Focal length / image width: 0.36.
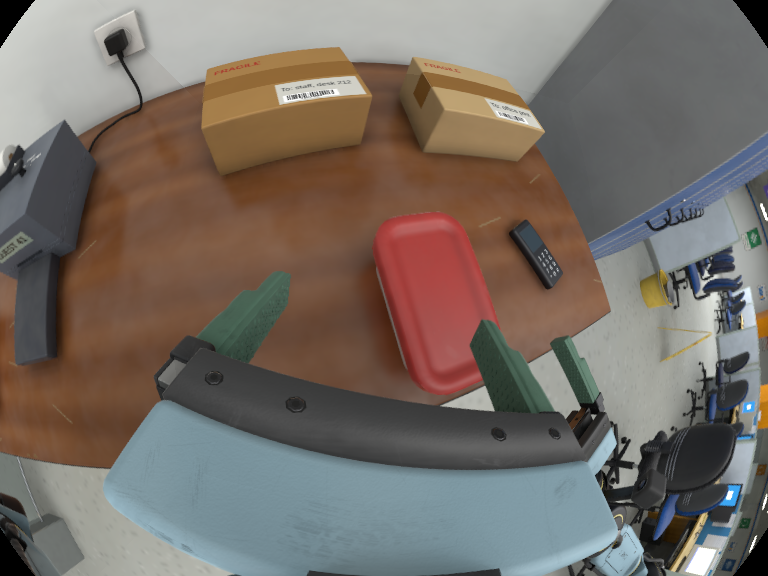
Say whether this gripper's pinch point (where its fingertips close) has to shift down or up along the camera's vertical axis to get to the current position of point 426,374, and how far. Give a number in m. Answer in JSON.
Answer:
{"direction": "down", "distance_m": 0.058}

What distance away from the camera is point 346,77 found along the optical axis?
0.885ft

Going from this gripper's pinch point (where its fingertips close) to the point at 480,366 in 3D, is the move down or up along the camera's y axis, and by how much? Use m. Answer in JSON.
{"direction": "down", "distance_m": 0.029}

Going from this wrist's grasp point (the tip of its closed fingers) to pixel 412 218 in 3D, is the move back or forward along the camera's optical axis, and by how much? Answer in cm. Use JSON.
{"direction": "forward", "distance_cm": 10.2}

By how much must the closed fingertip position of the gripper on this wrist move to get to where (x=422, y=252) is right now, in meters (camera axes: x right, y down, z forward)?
(0.035, -0.047, 0.098)

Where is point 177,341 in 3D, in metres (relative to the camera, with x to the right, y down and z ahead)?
(-0.222, 0.057, 0.231)

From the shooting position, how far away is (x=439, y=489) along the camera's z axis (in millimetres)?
42

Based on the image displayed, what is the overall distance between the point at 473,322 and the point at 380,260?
103mm

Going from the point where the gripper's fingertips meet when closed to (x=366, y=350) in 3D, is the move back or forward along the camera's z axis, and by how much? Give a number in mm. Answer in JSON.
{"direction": "forward", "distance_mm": 125}

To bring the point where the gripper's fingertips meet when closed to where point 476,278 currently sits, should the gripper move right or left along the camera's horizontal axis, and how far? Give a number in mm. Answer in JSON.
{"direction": "right", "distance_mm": 88}

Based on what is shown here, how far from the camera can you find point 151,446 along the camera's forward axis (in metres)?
0.031

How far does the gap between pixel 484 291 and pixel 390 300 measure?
0.093 meters

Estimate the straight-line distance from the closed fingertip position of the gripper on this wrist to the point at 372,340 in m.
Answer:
0.137

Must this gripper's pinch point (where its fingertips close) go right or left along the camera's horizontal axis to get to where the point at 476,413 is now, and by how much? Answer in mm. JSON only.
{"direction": "right", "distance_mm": 24}

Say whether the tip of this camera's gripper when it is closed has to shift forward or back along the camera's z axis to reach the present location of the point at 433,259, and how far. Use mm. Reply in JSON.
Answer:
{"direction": "forward", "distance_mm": 99}

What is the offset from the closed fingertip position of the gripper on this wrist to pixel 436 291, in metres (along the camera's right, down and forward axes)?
(0.046, -0.011, 0.091)

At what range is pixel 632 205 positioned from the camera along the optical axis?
430mm

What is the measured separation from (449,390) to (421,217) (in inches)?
6.36

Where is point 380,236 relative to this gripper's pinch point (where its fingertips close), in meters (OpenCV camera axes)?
(-0.004, -0.060, 0.089)

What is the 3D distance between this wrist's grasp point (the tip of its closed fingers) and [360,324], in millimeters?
136
